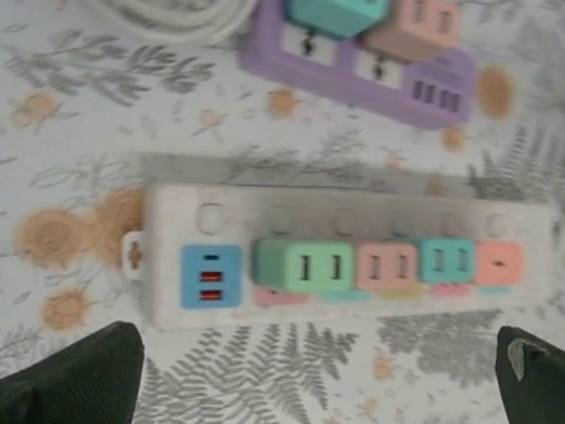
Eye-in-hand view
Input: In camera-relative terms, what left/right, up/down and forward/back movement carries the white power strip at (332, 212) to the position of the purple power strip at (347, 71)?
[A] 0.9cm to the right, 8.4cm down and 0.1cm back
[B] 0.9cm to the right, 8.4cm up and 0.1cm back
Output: B
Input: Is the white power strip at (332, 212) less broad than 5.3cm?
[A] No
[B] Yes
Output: A
